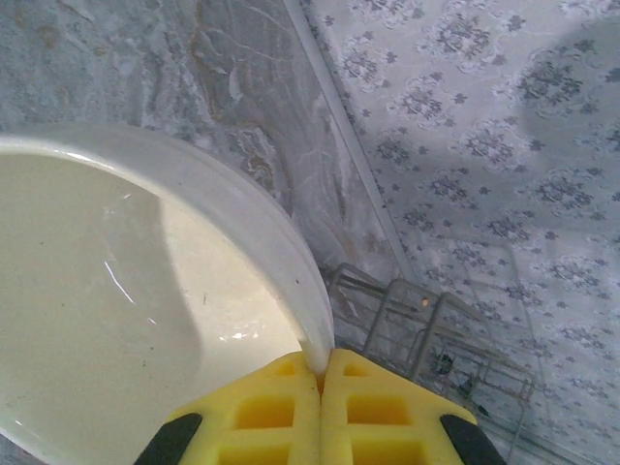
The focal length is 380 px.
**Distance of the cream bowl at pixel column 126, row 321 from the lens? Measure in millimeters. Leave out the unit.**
137

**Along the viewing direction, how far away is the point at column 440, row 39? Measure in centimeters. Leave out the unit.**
36

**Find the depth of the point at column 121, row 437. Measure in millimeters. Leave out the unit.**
128

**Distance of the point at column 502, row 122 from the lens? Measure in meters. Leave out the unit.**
0.38

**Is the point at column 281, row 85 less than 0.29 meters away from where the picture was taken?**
No

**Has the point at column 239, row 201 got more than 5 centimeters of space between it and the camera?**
Yes

